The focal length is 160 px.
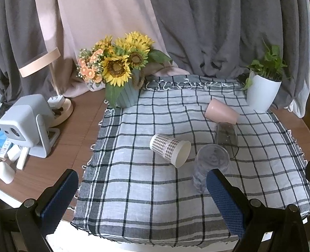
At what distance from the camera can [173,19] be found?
499 mm

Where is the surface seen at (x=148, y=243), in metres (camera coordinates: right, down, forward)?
(-0.008, 0.268, 0.282)

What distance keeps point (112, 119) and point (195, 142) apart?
0.303m

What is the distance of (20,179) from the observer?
37.3 cm

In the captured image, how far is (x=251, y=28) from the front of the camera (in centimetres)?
46.7

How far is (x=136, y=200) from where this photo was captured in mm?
342

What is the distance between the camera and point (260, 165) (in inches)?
14.74

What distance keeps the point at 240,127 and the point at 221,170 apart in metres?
0.299

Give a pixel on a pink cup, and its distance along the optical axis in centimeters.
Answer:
(220, 112), 47.0 centimeters

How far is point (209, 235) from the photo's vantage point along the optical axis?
265mm

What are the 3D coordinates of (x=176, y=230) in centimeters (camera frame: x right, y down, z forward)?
(5.2, 22.7, 28.4)

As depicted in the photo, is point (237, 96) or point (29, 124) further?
point (237, 96)

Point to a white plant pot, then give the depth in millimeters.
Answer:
(262, 92), 483 millimeters

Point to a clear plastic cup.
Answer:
(209, 166)

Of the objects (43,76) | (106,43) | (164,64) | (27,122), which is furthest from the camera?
(43,76)

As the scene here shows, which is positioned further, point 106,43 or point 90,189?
point 106,43

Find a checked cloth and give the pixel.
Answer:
(143,195)

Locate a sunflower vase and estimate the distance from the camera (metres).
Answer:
(126,95), 0.561 metres

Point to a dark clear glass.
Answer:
(226, 133)

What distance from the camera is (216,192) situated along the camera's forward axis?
9.6cm

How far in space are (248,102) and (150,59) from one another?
440mm

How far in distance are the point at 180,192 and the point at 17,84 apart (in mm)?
1067

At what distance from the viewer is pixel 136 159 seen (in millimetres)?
429
